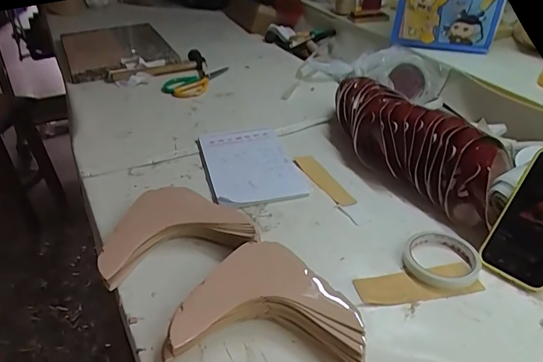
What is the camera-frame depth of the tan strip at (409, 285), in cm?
53.4
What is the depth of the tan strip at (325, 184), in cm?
71.2
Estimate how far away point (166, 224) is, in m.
0.594
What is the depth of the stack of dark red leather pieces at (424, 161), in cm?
71.4
